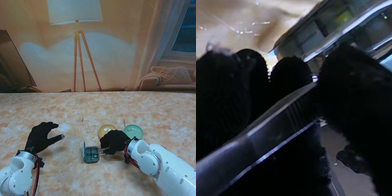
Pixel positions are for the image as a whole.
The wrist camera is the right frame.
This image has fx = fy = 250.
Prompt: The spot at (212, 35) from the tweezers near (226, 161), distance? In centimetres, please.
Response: About 6.1 cm apart.

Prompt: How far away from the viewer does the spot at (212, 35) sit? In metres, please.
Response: I'd estimate 0.105 m.

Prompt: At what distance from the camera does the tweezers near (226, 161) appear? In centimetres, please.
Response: It's about 6.7 cm away.

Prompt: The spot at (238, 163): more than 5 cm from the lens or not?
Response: Yep

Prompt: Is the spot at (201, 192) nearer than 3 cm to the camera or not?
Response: Nope

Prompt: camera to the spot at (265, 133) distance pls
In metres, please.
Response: I'd say 0.079 m.

